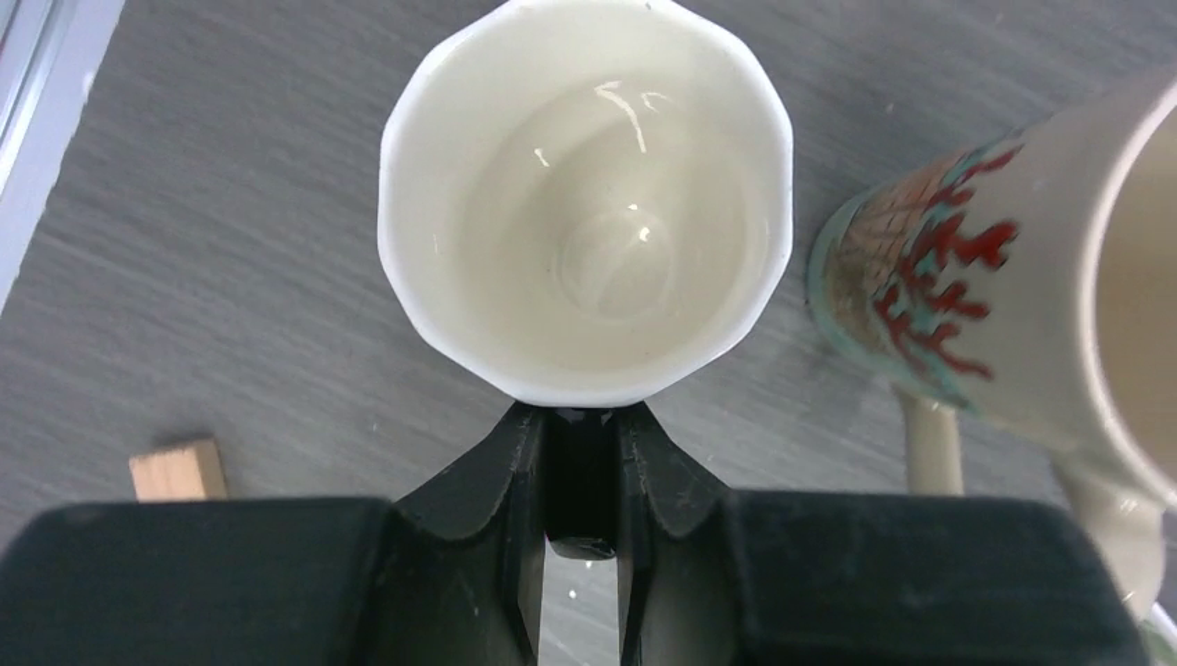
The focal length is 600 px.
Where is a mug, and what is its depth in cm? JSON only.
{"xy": [586, 222], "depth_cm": 14.8}
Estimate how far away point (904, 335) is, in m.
0.164
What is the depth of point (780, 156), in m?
0.111
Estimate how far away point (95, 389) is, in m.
0.229
